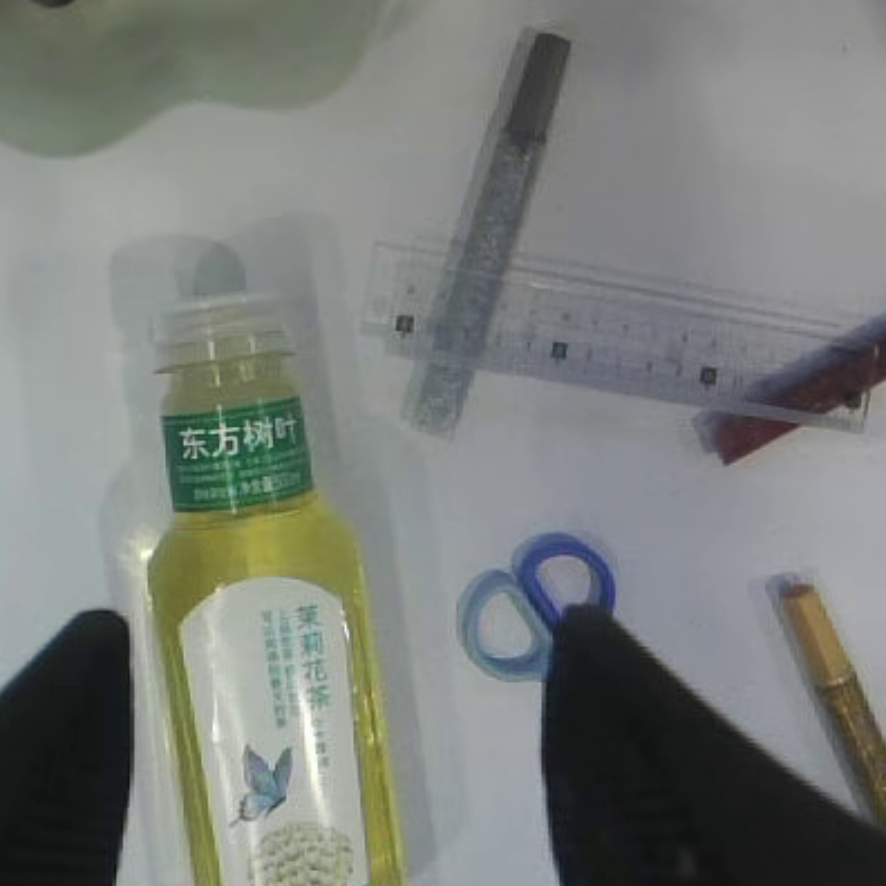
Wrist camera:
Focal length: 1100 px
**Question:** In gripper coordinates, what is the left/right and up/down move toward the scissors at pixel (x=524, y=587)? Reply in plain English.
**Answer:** Move the gripper 6.3 cm right and 11.4 cm down.

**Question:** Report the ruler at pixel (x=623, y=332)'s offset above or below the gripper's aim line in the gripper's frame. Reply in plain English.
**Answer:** The TCP, moving up or down in the gripper's own frame to center on the ruler at pixel (x=623, y=332), needs to go 3.7 cm down.

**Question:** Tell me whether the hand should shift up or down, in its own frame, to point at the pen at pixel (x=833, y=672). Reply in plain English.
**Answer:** For pointing at the pen at pixel (x=833, y=672), the required vertical shift in the end effector's frame is down.

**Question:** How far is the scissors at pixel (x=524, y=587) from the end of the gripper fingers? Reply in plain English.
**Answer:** Around 24.7 cm to the scissors at pixel (x=524, y=587).

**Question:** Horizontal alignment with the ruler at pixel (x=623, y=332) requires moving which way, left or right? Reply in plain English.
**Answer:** Right, as far as I can tell.

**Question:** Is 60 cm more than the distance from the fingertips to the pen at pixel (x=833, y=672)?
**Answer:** yes

